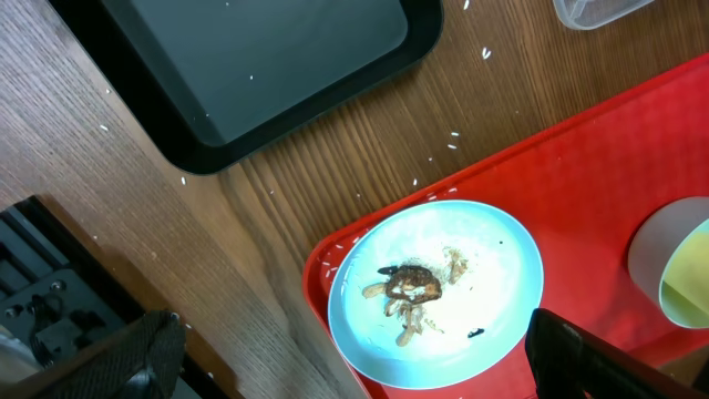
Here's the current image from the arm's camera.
<question>my fingertips and the red tray @ (584, 178): how far apart? Tell me briefly.</question>
<answer>Around 28.9 centimetres, I'd say.</answer>
<question>my fingertips and the light blue plate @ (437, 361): how far apart? Tell me briefly.</question>
<answer>Around 27.9 centimetres, I'd say.</answer>
<question>my fingertips and the black tray @ (203, 156): how far apart? Tell me briefly.</question>
<answer>Around 19.0 centimetres, I'd say.</answer>
